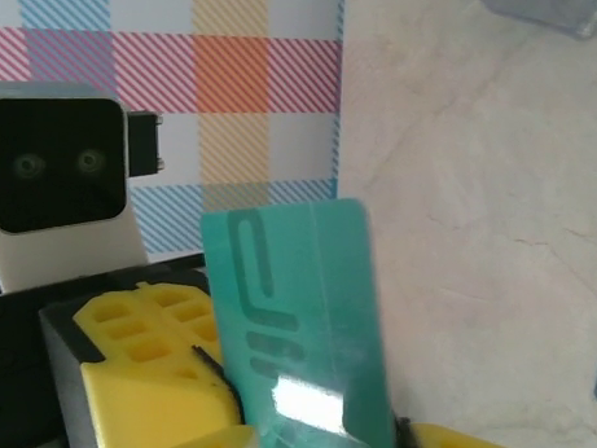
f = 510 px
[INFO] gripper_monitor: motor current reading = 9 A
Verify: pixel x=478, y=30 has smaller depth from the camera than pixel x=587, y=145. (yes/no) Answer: No.
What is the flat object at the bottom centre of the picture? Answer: A teal plastic card
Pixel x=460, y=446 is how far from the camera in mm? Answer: 75 millimetres.
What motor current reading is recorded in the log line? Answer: 9 A
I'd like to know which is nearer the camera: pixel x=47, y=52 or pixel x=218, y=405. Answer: Pixel x=218, y=405.
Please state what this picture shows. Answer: The picture shows a teal card held near yellow gripper parts, above a pale marbled surface and a colourful checked material.
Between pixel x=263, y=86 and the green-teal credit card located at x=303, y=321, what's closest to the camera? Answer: The green-teal credit card located at x=303, y=321.
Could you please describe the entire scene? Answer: A glossy teal card stands near the bottom centre, beside yellow and black gripper parts. A device with a dark, glossy face and two round lenses is at the left. Behind them, a multicoloured checked pattern fills the upper left, and a pale, marbled surface covers the right side.
